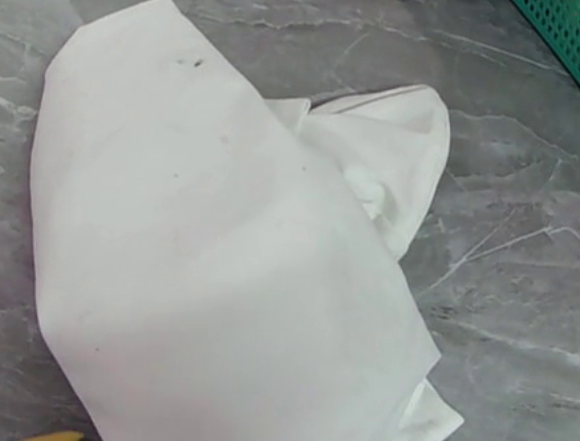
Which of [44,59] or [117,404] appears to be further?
[44,59]

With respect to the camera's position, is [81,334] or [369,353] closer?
[81,334]

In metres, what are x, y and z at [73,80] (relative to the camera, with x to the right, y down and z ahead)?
(-0.140, -0.087, 0.329)

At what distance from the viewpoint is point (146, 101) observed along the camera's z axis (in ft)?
1.003

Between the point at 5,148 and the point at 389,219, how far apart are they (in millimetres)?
249

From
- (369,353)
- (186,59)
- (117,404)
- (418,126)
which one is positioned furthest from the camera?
(418,126)

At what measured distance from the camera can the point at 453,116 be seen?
1.356 feet

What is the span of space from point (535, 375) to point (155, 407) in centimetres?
22.5

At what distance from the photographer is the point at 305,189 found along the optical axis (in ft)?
0.876

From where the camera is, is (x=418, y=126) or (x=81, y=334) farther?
(x=418, y=126)

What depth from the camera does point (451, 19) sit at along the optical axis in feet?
1.582

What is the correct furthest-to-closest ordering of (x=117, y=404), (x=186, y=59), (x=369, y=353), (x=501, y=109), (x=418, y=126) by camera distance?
1. (x=501, y=109)
2. (x=418, y=126)
3. (x=186, y=59)
4. (x=369, y=353)
5. (x=117, y=404)

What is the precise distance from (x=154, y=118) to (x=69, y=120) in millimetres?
56

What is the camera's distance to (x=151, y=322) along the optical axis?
23.0 cm

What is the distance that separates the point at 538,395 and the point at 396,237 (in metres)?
0.133

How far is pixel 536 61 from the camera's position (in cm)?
47.8

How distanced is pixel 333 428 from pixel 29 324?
0.169 metres

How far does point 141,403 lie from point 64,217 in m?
0.099

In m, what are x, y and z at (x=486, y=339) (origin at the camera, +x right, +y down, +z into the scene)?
(0.118, 0.073, 0.319)

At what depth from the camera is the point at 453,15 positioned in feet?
1.597

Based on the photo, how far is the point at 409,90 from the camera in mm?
383

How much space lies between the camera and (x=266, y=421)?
225 millimetres

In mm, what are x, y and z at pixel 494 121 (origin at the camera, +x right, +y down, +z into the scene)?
(162, -78, 420)
